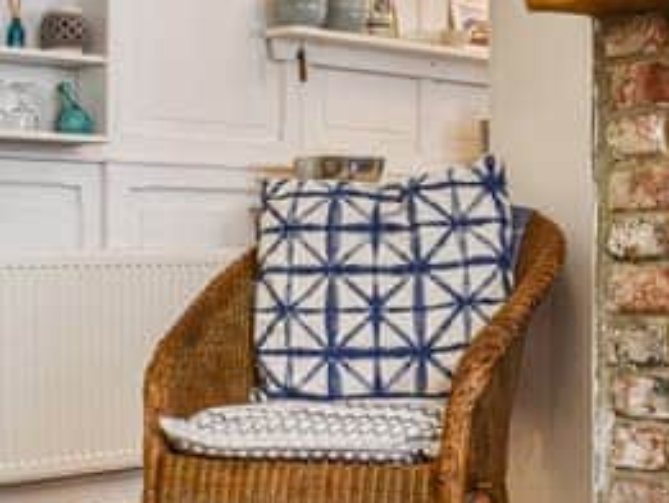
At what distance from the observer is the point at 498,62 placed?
2955 millimetres

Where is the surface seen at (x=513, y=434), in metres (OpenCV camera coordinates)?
(0.36, 0.37, 2.91)

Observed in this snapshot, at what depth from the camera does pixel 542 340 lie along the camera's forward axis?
2.84 metres

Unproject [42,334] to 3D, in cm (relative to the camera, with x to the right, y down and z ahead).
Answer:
(-83, 24, 427)

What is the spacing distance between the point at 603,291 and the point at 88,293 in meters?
2.31

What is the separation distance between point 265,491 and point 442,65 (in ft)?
11.3

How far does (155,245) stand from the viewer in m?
4.65

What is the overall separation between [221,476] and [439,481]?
35cm

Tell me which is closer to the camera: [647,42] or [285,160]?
[647,42]

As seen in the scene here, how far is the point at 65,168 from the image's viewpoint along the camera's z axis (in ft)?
14.6

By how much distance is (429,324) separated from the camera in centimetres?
258

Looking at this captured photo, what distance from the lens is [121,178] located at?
4558mm

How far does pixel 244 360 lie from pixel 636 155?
80cm

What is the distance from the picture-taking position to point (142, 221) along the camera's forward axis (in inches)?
181

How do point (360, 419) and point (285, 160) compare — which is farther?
point (285, 160)

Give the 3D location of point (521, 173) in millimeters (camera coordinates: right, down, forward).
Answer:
(373, -156, 2895)

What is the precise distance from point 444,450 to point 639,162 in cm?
58

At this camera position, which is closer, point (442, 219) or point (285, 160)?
point (442, 219)

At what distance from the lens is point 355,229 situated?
2.67 meters

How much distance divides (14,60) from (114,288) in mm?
725

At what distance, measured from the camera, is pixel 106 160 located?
14.8 ft
